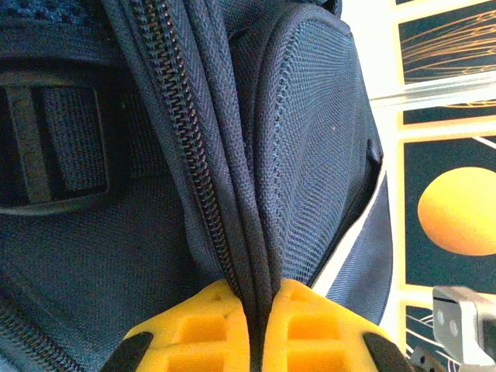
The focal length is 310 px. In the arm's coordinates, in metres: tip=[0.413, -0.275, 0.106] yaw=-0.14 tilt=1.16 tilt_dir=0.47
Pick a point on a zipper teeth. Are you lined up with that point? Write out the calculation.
Zipper teeth: at (194, 155)
Spot straight below the gripper: (200, 292)
Gap right in the picture: about -0.029 m
Gap up in the picture: about 0.040 m
Picture right, in the arm's axes = (cos(yaw), sin(yaw)) = (cos(-0.14), sin(-0.14)) = (0.990, -0.140)
Picture up, in the arm's axes = (-sin(yaw), cos(yaw)) = (0.140, 0.990)
Move = gap right * picture right + gap up * picture up = -0.029 * (0.990, -0.140) + 0.040 * (0.140, 0.990) = (-0.023, 0.044) m
New position = tip + move = (0.413, -0.275) + (-0.023, 0.044) = (0.390, -0.231) m
Length of the move = sqrt((-0.023)^2 + 0.044^2) = 0.050 m
Lined up (within 0.02 m)? 0.050 >= 0.02, so no
